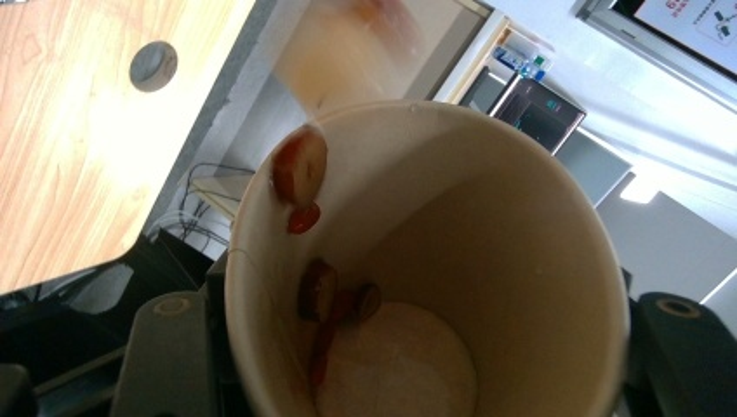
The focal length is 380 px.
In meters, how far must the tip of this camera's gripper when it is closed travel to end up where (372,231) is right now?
0.026

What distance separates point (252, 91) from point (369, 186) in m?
1.617

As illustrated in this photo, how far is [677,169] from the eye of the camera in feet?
5.077

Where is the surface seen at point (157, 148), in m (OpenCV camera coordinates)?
(-0.227, -0.065, 0.406)

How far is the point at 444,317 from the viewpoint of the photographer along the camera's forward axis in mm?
161

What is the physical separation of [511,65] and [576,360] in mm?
1560

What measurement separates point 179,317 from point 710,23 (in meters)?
1.563

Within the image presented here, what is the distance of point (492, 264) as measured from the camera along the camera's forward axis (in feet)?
0.394

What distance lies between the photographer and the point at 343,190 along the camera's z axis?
113 millimetres

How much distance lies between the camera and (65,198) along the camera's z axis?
344 mm

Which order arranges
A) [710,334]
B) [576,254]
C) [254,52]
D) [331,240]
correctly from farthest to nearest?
[254,52]
[331,240]
[576,254]
[710,334]

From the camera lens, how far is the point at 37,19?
241 mm

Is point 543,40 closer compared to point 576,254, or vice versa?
point 576,254

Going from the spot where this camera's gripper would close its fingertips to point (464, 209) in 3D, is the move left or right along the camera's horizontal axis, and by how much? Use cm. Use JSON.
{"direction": "right", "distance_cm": 2.2}

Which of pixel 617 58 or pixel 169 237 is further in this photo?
pixel 169 237

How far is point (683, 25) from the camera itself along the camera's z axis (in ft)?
3.647

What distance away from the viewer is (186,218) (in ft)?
5.769

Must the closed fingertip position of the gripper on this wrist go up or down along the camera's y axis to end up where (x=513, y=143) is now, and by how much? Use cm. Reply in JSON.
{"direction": "up", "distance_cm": 2.3}

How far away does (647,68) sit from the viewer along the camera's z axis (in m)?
1.162

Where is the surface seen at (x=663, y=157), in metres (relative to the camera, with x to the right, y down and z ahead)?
(1.202, -0.208, 1.523)

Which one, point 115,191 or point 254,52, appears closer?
point 115,191

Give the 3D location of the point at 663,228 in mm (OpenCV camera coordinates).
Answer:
(1569, 107, 1988)

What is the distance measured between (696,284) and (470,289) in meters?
2.577

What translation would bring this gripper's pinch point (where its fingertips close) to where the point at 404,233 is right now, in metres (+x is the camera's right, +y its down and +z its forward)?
(0.005, 0.003, 0.029)

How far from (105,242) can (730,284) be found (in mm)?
2705

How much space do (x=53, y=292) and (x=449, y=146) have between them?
5.759ft

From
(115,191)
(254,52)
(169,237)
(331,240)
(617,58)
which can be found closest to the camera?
(331,240)
